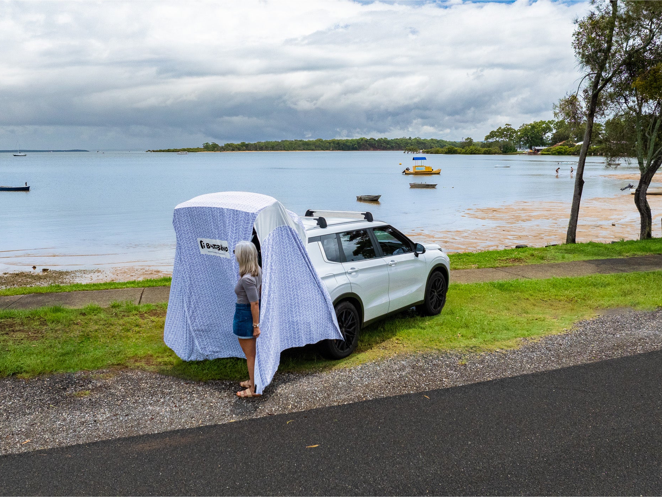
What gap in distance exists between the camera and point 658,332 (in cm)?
776

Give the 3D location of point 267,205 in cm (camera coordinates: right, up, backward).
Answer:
(-69, 46, -570)

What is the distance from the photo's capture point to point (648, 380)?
5.99m

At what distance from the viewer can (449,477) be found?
4183 mm

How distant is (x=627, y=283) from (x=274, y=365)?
8.24 meters

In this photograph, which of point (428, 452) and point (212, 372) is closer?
point (428, 452)

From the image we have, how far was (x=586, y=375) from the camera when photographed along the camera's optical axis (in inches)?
244

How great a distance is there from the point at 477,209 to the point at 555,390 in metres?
35.1

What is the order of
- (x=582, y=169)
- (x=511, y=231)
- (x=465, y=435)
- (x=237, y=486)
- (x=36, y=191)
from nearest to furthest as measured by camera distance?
(x=237, y=486), (x=465, y=435), (x=582, y=169), (x=511, y=231), (x=36, y=191)

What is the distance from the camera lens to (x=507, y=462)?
14.4 ft

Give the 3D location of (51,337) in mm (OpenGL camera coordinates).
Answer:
(-4011, -1271, -7594)

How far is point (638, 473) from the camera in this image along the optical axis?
424 centimetres

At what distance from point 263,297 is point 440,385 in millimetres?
2184

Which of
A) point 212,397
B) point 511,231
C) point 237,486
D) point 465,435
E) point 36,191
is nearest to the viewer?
point 237,486

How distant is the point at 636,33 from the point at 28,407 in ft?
58.1

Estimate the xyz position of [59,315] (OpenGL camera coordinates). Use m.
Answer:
(-4.44, -1.09, -8.68)

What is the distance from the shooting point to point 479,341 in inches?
292

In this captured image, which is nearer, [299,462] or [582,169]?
[299,462]

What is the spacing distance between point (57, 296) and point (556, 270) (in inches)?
430

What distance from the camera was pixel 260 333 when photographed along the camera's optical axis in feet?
18.4

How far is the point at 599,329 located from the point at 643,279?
396 cm

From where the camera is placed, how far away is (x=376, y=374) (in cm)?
628

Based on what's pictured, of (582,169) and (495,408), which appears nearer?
(495,408)
